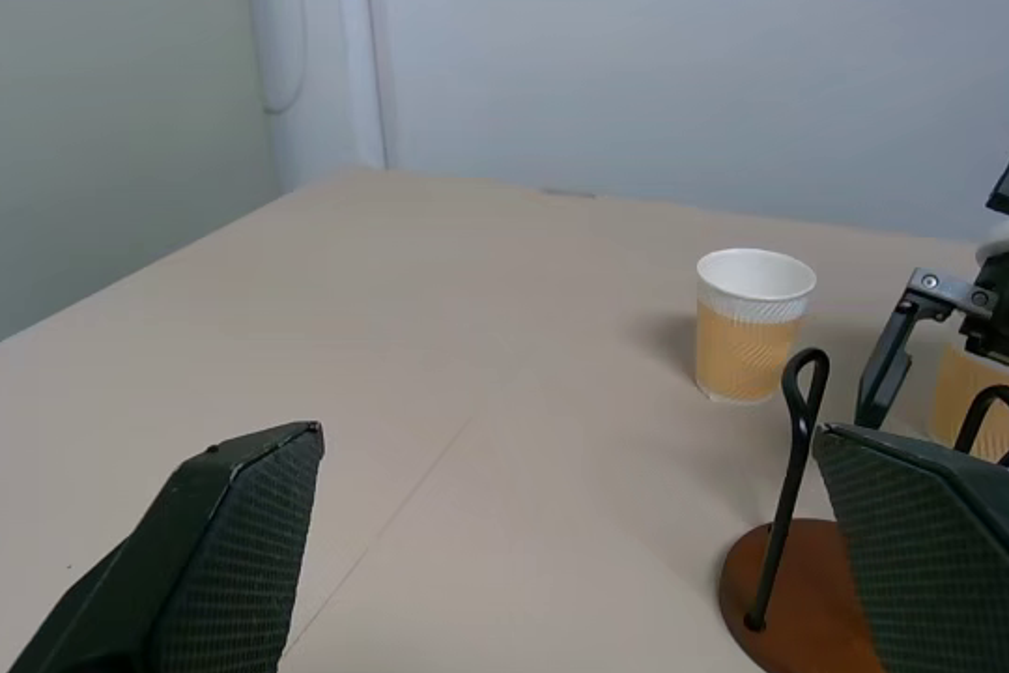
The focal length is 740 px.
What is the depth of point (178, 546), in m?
0.066
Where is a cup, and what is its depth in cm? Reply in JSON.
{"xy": [755, 311], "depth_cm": 41.4}
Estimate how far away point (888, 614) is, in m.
0.085
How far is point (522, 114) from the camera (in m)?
0.887
